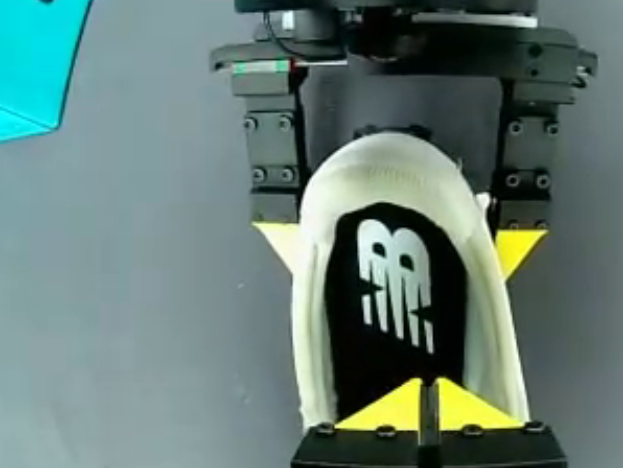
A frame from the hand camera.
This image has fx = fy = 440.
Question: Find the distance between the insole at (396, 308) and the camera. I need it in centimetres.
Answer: 18.1 centimetres

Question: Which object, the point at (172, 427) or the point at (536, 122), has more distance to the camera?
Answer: the point at (172, 427)

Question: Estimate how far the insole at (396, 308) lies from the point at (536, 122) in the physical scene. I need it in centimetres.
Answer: 9.4 centimetres

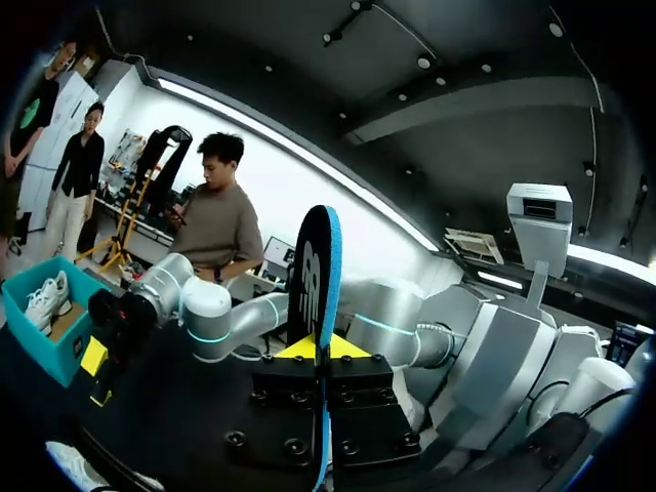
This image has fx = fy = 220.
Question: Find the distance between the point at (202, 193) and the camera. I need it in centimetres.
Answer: 102.1 centimetres

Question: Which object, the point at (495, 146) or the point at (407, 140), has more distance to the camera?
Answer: the point at (407, 140)

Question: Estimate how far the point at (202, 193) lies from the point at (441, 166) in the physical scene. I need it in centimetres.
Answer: 308.9 centimetres

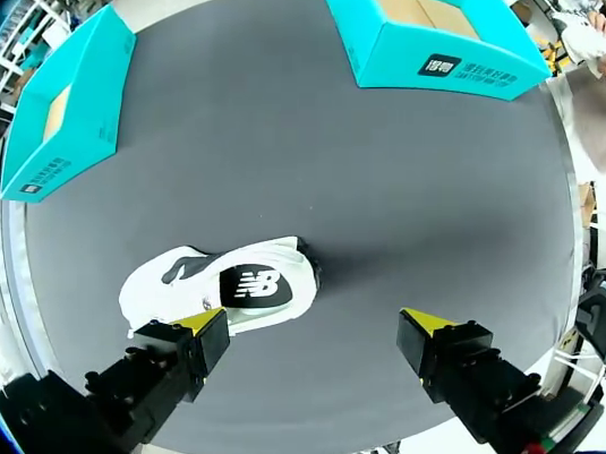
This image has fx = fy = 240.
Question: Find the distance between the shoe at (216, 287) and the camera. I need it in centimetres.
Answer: 22.5 centimetres

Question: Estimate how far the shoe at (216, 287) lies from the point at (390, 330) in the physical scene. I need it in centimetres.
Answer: 24.7 centimetres

